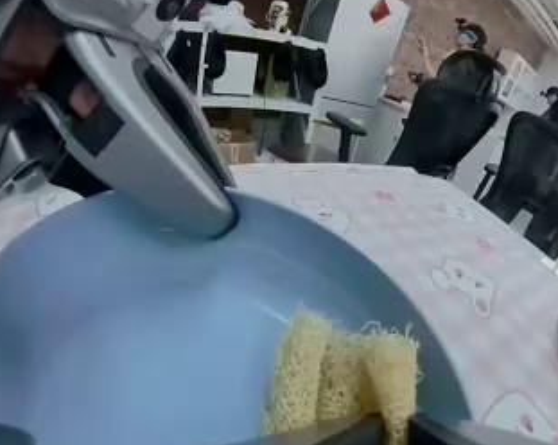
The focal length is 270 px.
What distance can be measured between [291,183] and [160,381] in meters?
0.301

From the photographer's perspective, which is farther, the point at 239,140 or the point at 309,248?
the point at 239,140

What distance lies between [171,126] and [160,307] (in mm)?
85

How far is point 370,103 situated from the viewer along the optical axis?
203.3cm

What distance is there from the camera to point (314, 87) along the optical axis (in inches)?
68.80

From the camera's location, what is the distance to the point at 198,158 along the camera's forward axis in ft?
0.437

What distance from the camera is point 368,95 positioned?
1.995 m

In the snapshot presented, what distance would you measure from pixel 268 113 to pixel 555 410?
2323mm

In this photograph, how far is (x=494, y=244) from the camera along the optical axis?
0.308m

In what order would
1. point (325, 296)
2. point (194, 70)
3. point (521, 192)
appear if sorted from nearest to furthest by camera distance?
point (325, 296) < point (521, 192) < point (194, 70)

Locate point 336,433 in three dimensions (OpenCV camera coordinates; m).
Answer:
(0.013, 0.069, 0.073)

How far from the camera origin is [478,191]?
1.207 metres

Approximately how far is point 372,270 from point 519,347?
19.2cm

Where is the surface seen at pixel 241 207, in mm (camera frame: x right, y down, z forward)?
(-18, -7, 141)

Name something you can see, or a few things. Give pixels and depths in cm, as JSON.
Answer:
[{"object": "sponge", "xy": [338, 366], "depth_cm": 10.7}]

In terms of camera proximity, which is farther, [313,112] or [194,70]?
[313,112]

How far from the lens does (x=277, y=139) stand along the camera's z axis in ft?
7.655

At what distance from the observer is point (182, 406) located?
4.80 inches
